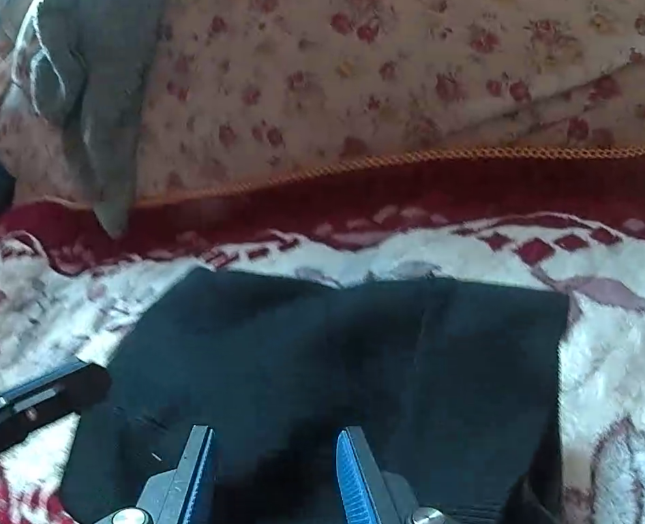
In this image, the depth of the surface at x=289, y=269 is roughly 347 millimetres.
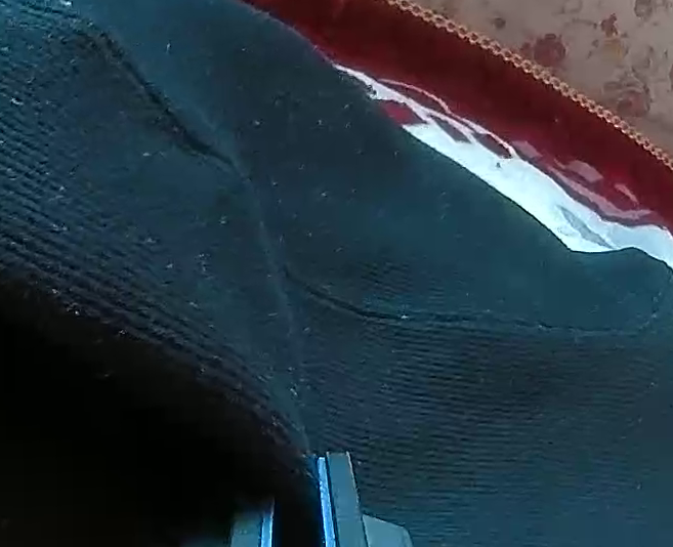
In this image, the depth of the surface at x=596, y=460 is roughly 147 millimetres.
